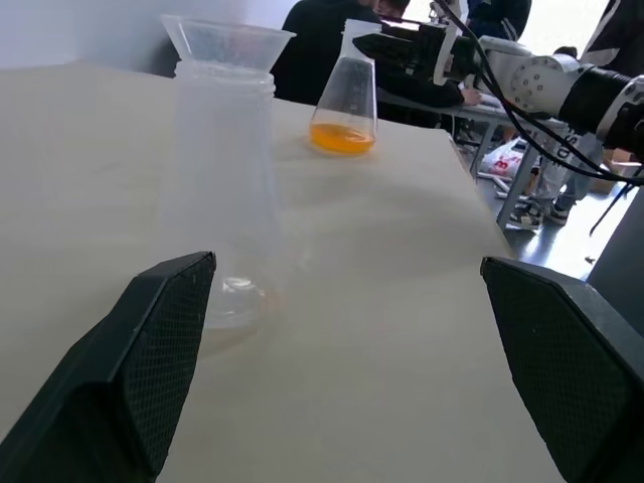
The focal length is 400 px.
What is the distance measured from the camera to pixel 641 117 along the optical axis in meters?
0.348

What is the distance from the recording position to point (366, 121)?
1.640 feet

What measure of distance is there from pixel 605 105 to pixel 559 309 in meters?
0.394

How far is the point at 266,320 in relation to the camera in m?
0.232

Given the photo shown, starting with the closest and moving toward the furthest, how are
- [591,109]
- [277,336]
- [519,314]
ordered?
1. [519,314]
2. [277,336]
3. [591,109]

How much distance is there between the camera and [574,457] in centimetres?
6.6

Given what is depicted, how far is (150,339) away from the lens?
0.064 m

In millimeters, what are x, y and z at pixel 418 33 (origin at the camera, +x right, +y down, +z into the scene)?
(103, -224, 420)

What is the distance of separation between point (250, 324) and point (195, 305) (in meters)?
0.141

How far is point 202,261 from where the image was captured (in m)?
0.094

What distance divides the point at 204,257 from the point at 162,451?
4.3 centimetres

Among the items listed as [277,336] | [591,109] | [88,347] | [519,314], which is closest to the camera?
[88,347]

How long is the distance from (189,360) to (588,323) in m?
0.075

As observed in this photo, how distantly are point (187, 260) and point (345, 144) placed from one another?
439 millimetres

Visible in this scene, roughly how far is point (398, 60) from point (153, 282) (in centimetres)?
43.4

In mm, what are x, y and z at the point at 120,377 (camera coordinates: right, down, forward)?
(-29, 19, 56)

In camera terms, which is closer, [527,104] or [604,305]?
[604,305]

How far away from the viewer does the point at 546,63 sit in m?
0.384

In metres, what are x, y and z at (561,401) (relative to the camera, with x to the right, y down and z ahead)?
(0.042, 0.028, 0.069)

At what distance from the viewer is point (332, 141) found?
50.7 centimetres

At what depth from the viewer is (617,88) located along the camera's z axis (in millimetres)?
361

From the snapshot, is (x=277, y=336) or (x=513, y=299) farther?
(x=277, y=336)

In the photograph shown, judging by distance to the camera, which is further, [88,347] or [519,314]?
[519,314]
